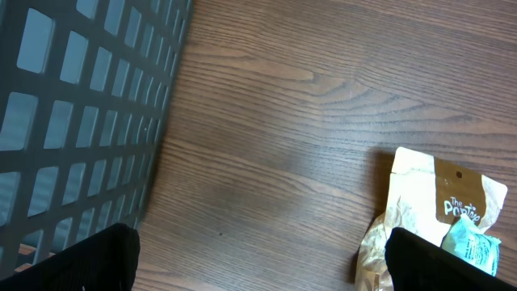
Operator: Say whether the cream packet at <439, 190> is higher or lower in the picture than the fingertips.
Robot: higher
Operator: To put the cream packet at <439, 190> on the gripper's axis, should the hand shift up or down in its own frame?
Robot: down
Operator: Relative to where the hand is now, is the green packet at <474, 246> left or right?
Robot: right
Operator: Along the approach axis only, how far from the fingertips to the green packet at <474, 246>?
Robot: 4.0 in
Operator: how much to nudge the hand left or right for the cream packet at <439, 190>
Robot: 7.0 in right
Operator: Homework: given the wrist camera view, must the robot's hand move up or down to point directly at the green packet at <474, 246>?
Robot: down
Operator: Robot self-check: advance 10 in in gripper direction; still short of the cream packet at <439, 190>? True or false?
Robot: false
